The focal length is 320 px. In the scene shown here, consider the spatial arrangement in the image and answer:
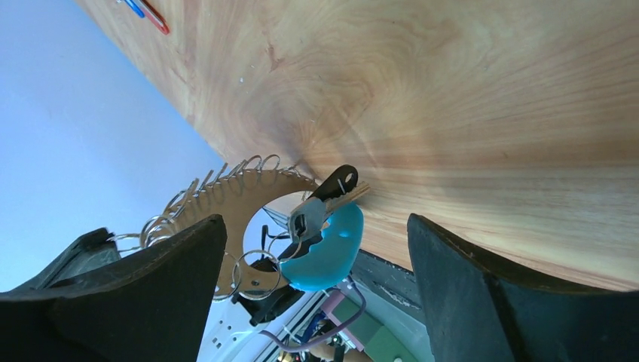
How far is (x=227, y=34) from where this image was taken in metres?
0.201

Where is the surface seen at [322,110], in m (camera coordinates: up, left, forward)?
(0.038, -0.004, 0.180)

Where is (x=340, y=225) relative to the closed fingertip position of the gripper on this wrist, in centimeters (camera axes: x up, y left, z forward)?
(-0.9, -2.1, 4.5)

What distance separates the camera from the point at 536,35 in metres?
0.072

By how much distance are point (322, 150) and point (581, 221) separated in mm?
154

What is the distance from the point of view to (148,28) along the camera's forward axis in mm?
345

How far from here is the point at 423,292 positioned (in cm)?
11.9

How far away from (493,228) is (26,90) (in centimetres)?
85.4

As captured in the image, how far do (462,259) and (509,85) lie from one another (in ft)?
0.158

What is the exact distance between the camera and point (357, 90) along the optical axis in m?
0.141

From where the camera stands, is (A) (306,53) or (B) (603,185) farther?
(A) (306,53)

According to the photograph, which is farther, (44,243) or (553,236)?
(44,243)

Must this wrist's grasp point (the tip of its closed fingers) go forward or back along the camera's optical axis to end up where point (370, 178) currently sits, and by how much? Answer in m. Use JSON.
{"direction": "forward", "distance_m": 0.051}

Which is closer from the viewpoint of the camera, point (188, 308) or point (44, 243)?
point (188, 308)

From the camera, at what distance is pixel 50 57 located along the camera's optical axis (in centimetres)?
65.5

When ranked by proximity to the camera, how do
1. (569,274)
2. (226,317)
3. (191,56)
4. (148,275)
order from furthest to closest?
(226,317) > (191,56) > (569,274) > (148,275)

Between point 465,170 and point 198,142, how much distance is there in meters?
0.727

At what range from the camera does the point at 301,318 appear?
2.857 ft

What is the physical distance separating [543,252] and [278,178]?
0.152 m

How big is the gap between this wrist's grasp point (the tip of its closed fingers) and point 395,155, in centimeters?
5.4

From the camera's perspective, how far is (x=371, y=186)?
0.208 meters

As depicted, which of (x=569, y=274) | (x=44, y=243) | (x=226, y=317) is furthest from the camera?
(x=44, y=243)

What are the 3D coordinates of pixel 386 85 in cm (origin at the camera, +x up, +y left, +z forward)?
(3.6, -2.7, 12.4)

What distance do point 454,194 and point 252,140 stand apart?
264 millimetres

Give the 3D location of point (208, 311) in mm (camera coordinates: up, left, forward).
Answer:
(-50, 41, 122)

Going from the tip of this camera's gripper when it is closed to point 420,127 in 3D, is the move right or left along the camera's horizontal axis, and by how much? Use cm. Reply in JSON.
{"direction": "right", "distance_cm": 4.7}

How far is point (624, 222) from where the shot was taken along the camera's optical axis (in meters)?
0.090
